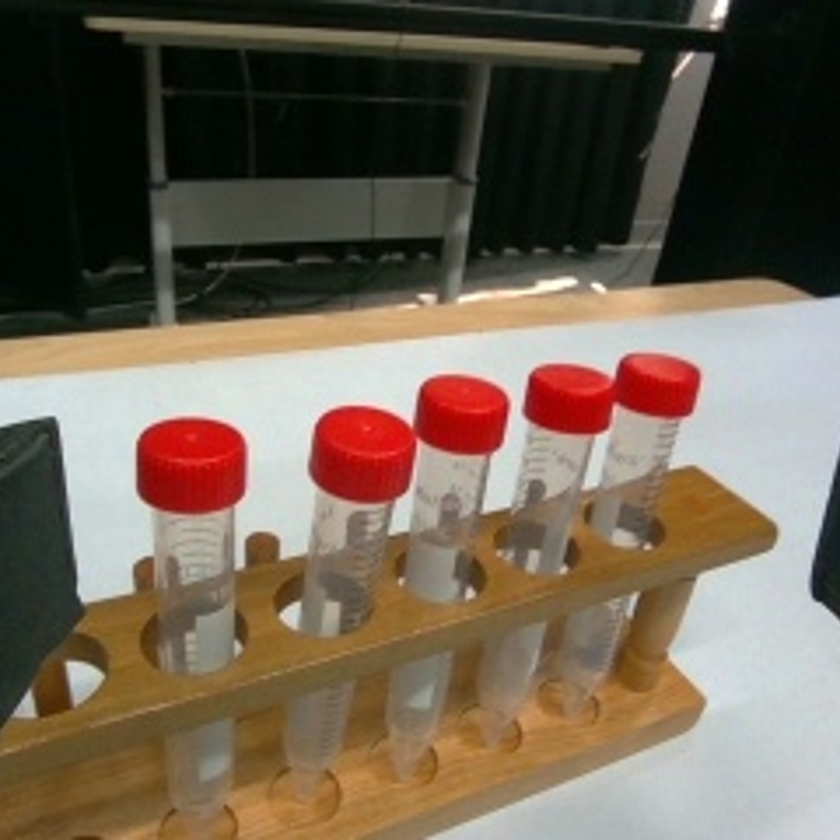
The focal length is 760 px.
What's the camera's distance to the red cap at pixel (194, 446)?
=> About 14.2 cm.
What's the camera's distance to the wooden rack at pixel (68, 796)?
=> About 20.5 cm.
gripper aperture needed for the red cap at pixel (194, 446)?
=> 1.9 cm, roughly.
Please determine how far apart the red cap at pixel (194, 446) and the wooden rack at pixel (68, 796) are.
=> Close to 12.5 cm.
